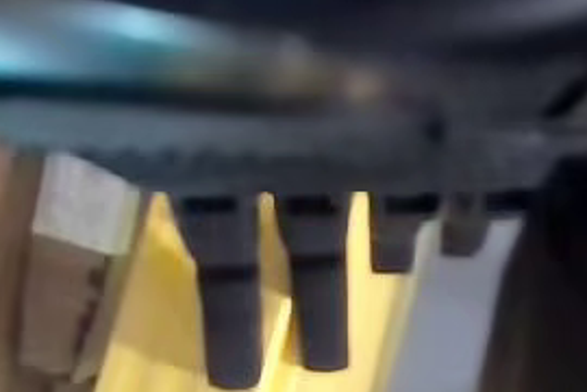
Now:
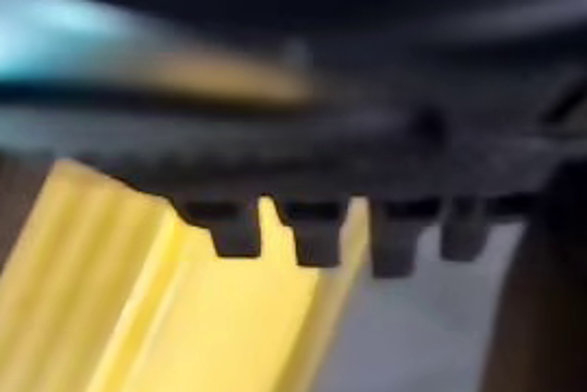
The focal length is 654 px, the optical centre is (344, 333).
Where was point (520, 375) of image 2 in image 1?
on the gripper
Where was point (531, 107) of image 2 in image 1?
on the gripper
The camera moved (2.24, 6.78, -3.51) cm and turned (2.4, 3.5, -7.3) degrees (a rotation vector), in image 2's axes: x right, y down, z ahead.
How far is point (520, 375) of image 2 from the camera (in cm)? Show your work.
Match in image 1: it moves with the camera, so can't triangulate
Depth ≈ 6.0 cm
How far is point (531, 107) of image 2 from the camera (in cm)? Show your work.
Match in image 1: it moves with the camera, so can't triangulate
Depth ≈ 5.2 cm
